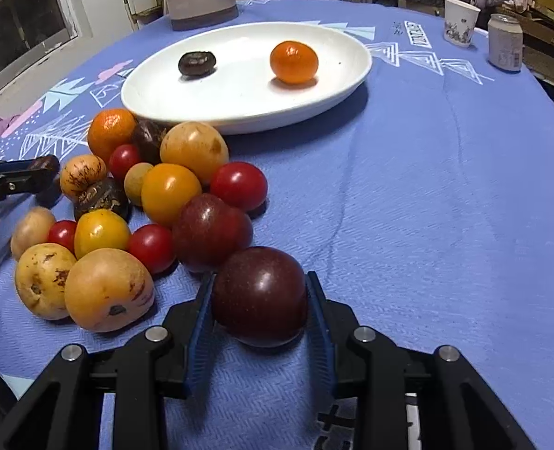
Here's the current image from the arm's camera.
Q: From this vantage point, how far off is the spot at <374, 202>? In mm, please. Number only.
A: 172
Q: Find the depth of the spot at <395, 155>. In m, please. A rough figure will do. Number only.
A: 0.20
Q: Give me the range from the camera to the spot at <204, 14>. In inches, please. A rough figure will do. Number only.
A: 18
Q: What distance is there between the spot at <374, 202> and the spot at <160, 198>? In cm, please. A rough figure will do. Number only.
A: 13
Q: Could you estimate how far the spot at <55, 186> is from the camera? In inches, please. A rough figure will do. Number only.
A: 8
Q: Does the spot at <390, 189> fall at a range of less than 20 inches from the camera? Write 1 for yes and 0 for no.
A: 1
